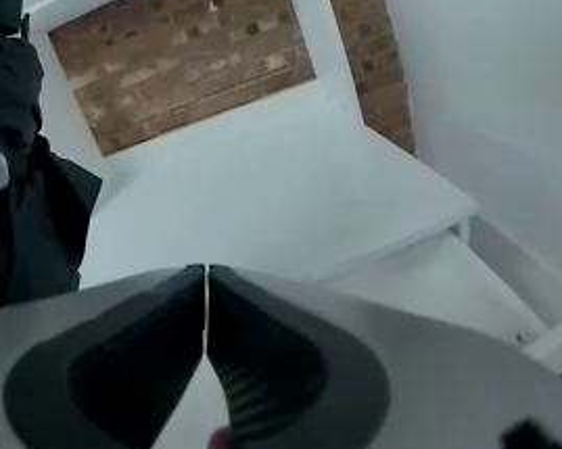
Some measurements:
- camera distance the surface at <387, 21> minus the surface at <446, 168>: -13.8 centimeters.
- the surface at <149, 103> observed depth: 86.7 centimeters.
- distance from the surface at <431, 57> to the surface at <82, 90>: 106.3 centimeters.
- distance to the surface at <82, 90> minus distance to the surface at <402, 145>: -34.3 centimeters.
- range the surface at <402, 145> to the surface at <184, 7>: 88.8 centimeters.
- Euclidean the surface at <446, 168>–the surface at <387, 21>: 50.7 centimeters.
